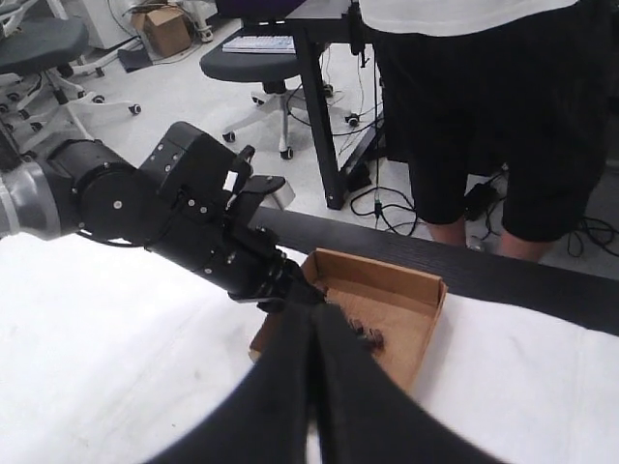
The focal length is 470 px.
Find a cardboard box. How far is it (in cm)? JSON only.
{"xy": [162, 28], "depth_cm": 300.0}
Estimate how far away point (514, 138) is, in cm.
82.6
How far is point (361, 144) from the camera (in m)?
1.90
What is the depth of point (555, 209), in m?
0.91
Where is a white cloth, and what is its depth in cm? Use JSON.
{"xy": [441, 18], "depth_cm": 66.1}
